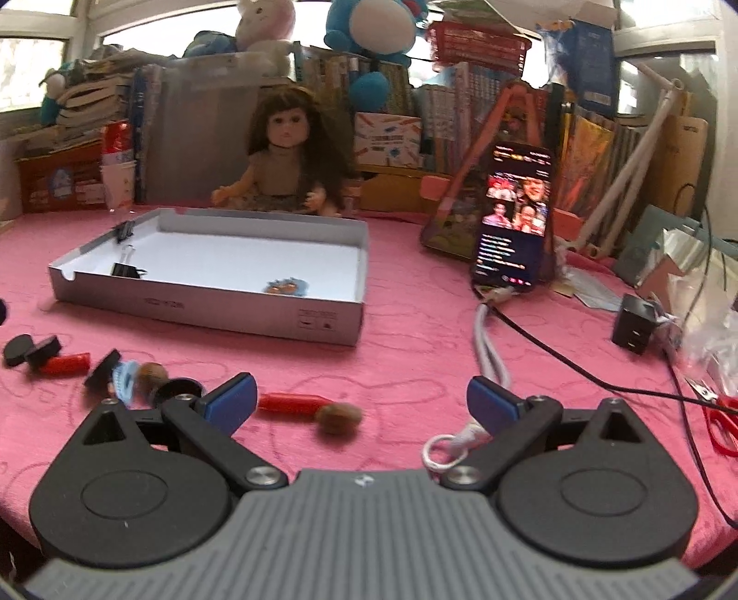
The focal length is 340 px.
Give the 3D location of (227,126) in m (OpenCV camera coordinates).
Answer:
(-0.261, -0.316, 0.554)

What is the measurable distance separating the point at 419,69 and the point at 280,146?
380mm

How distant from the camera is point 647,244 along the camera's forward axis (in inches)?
16.85

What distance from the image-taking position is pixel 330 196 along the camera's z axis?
1.725 ft

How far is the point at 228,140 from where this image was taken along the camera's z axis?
56.3 centimetres

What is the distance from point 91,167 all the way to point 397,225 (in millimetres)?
662

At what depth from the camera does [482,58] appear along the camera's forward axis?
1.725 feet

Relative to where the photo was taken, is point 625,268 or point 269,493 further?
point 625,268

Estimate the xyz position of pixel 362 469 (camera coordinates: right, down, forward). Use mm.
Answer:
(-2, 85, 152)

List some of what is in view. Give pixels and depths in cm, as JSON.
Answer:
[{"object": "red tube", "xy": [291, 403], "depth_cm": 17.7}]

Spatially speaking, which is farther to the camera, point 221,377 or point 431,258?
point 431,258

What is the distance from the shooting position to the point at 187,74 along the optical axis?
0.508m

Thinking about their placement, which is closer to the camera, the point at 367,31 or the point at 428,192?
the point at 428,192

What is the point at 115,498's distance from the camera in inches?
1.58

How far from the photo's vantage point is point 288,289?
0.289m

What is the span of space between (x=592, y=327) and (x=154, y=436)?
0.381 metres

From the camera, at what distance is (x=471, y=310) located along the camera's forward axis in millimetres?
316

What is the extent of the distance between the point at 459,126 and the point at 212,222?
18.06 inches
